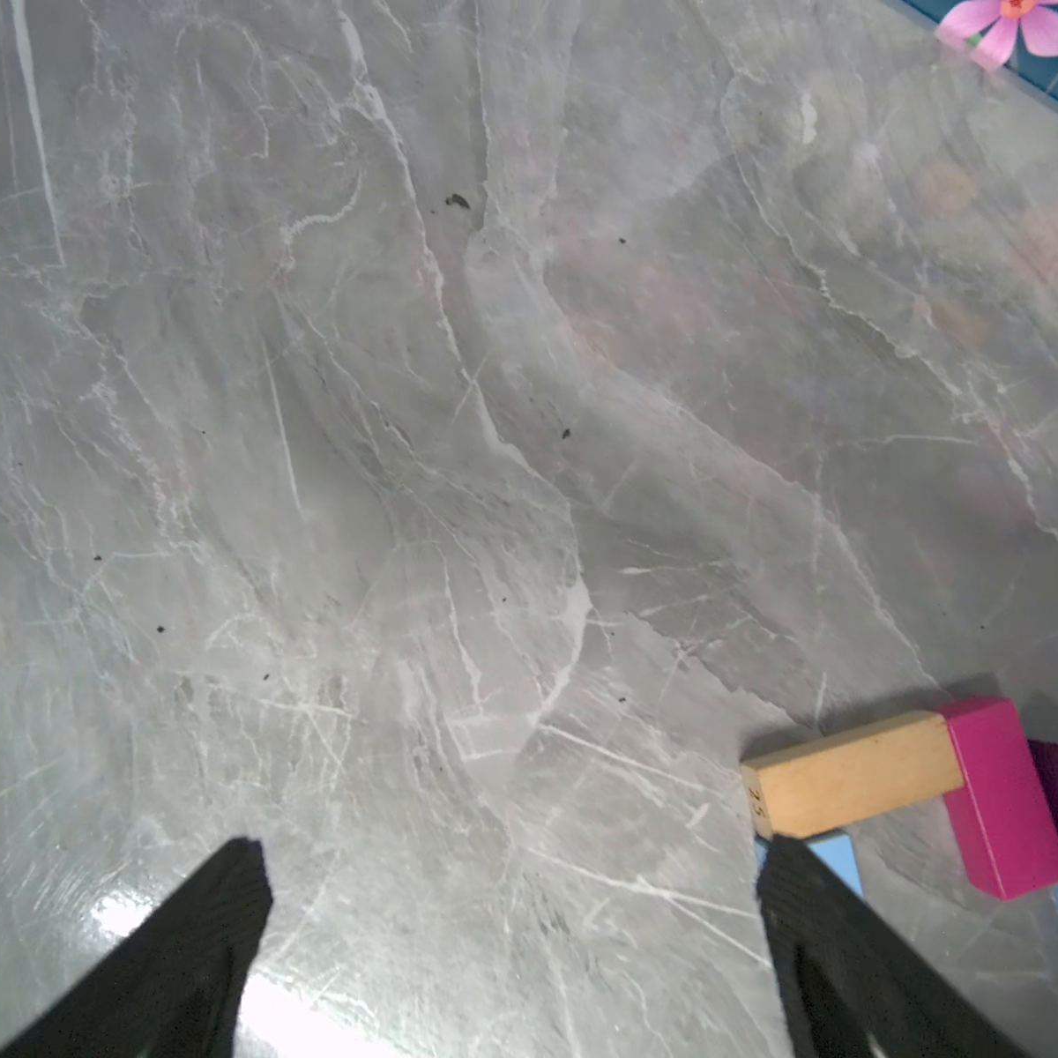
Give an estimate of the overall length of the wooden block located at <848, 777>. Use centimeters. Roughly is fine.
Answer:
8 cm
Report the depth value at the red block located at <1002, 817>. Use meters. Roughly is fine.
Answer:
0.21 m
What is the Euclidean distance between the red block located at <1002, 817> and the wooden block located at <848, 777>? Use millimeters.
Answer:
58 mm
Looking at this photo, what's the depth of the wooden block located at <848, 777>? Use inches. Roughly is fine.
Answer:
8 in
